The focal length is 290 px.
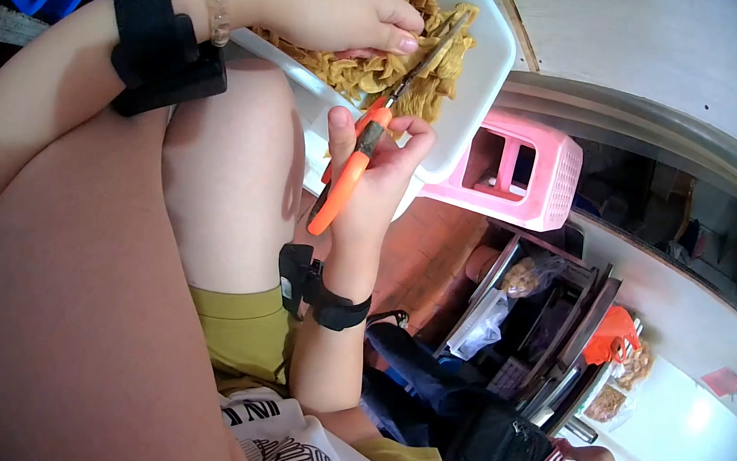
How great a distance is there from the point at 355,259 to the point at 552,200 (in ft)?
2.193

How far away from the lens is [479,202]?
0.762 meters

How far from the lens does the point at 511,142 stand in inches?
39.68

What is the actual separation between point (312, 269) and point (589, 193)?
8.221ft

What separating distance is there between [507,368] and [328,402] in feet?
4.935

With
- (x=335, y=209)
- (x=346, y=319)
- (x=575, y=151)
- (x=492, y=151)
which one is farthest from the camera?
(x=492, y=151)

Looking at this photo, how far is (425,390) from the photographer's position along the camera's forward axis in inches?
32.90

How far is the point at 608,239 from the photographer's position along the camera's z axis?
79.3 cm

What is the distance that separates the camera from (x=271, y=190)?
0.223 m

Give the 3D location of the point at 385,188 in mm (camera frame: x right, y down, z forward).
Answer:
(13, -32, 216)

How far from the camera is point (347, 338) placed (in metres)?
0.258

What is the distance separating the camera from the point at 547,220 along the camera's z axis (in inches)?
26.46

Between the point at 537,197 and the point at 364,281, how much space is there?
60.5 centimetres

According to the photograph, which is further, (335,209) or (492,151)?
(492,151)

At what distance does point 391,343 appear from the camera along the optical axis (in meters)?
0.989

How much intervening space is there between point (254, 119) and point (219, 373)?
0.231m

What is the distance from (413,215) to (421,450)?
0.822 metres

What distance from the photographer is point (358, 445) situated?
0.227 m

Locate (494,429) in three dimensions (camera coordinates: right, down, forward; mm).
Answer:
(338, 534, 583)

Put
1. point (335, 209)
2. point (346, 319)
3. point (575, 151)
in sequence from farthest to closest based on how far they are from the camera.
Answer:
point (575, 151), point (346, 319), point (335, 209)

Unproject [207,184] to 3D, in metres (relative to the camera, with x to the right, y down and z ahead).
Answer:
(-0.122, -0.035, 0.193)

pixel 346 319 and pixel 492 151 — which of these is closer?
pixel 346 319

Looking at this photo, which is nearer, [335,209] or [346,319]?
[335,209]
